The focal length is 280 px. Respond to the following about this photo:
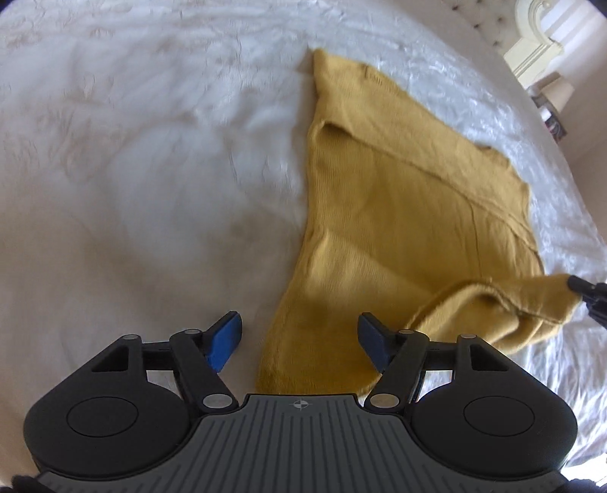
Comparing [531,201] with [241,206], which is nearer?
[241,206]

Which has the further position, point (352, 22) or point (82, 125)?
point (352, 22)

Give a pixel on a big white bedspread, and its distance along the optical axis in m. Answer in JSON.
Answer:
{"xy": [132, 170], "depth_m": 0.157}

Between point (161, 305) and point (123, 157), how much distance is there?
10.6cm

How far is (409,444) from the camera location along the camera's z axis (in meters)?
0.04

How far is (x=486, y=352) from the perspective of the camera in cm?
7.7

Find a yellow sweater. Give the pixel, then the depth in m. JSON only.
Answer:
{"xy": [398, 212], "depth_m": 0.231}

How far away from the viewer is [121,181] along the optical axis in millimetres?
151

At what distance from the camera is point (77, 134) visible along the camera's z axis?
144 millimetres

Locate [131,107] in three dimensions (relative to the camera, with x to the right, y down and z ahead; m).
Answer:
(-0.134, -0.116, 0.171)

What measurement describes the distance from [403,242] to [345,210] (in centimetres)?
5.7

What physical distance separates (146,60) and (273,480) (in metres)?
0.31

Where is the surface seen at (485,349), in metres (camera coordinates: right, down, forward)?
(0.064, 0.033, 0.078)

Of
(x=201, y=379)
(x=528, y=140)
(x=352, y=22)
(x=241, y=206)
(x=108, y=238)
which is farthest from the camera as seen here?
(x=528, y=140)

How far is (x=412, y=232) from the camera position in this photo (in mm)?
229

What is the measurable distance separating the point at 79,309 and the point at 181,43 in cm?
27.2

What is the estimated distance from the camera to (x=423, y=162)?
275 mm

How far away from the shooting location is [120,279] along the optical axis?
0.437 ft

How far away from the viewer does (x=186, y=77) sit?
200mm
